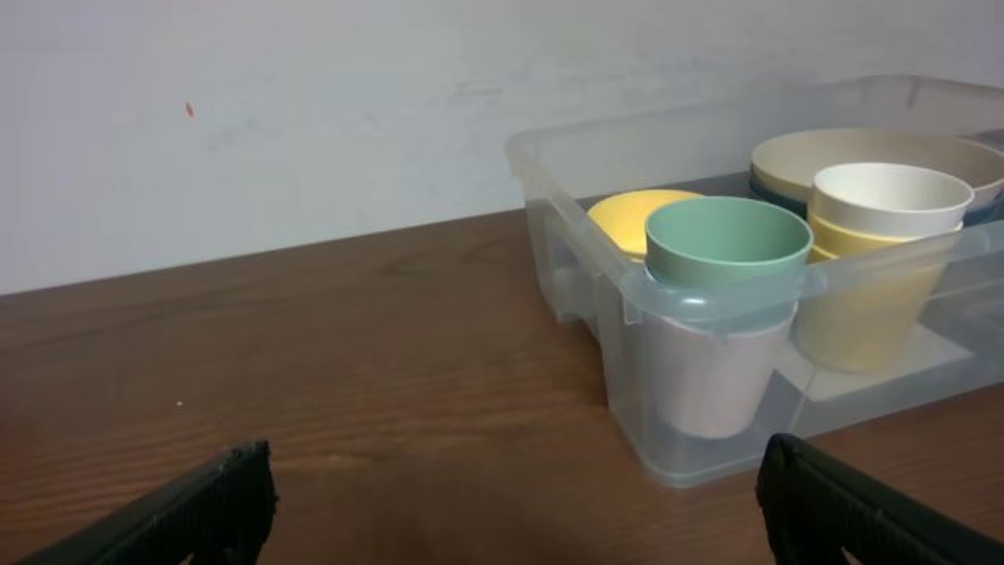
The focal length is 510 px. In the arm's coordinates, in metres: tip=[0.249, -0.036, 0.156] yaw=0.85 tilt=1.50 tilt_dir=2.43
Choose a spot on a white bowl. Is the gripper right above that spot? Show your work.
White bowl: at (793, 156)
Going straight down, the gripper lands: below the picture
Error right in the picture ≈ 0.242 m
Error up in the picture ≈ 0.370 m
Picture right, in the arm's axes = (cos(yaw), sin(yaw)) = (cos(0.85), sin(0.85)) = (0.660, 0.751)
Picture up, in the arm's axes = (-sin(yaw), cos(yaw)) = (-0.751, 0.660)
Move = error right * picture right + error up * picture up = 0.242 * (0.660, 0.751) + 0.370 * (-0.751, 0.660) = (-0.118, 0.426) m
Goal = tip + move = (0.249, -0.036) + (-0.118, 0.426) = (0.131, 0.390) m
Distance to move = sqrt((-0.118)^2 + 0.426^2) = 0.442 m
Lined up (within 0.02 m)? 0.442 >= 0.02, so no
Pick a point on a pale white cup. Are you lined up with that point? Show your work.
Pale white cup: at (921, 190)
Going straight down, the gripper lands: below the picture
Error right in the picture ≈ 0.237 m
Error up in the picture ≈ 0.215 m
Picture right, in the arm's axes = (cos(yaw), sin(yaw)) = (cos(0.85), sin(0.85)) = (0.660, 0.751)
Picture up, in the arm's axes = (-sin(yaw), cos(yaw)) = (-0.751, 0.660)
Move = error right * picture right + error up * picture up = 0.237 * (0.660, 0.751) + 0.215 * (-0.751, 0.660) = (-0.005, 0.320) m
Goal = tip + move = (0.249, -0.036) + (-0.005, 0.320) = (0.244, 0.284) m
Distance to move = sqrt((-0.005)^2 + 0.320^2) = 0.320 m
Lined up (within 0.02 m)? 0.320 >= 0.02, so no
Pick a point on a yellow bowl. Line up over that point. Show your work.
Yellow bowl: at (622, 211)
Going straight down, the gripper lands: below the picture
Error right in the picture ≈ 0.089 m
Error up in the picture ≈ 0.335 m
Picture right, in the arm's axes = (cos(yaw), sin(yaw)) = (cos(0.85), sin(0.85)) = (0.660, 0.751)
Picture up, in the arm's axes = (-sin(yaw), cos(yaw)) = (-0.751, 0.660)
Move = error right * picture right + error up * picture up = 0.089 * (0.660, 0.751) + 0.335 * (-0.751, 0.660) = (-0.193, 0.288) m
Goal = tip + move = (0.249, -0.036) + (-0.193, 0.288) = (0.056, 0.252) m
Distance to move = sqrt((-0.193)^2 + 0.288^2) = 0.347 m
Lined up before moving (within 0.02 m)? 0.347 >= 0.02, so no
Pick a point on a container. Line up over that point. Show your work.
Container: at (681, 148)
Going straight down, the gripper lands: below the picture
Error right in the picture ≈ 0.149 m
Error up in the picture ≈ 0.382 m
Picture right, in the arm's axes = (cos(yaw), sin(yaw)) = (cos(0.85), sin(0.85)) = (0.660, 0.751)
Picture up, in the arm's axes = (-sin(yaw), cos(yaw)) = (-0.751, 0.660)
Move = error right * picture right + error up * picture up = 0.149 * (0.660, 0.751) + 0.382 * (-0.751, 0.660) = (-0.189, 0.364) m
Goal = tip + move = (0.249, -0.036) + (-0.189, 0.364) = (0.060, 0.328) m
Distance to move = sqrt((-0.189)^2 + 0.364^2) = 0.410 m
Lined up before moving (within 0.02 m)? 0.410 >= 0.02, so no
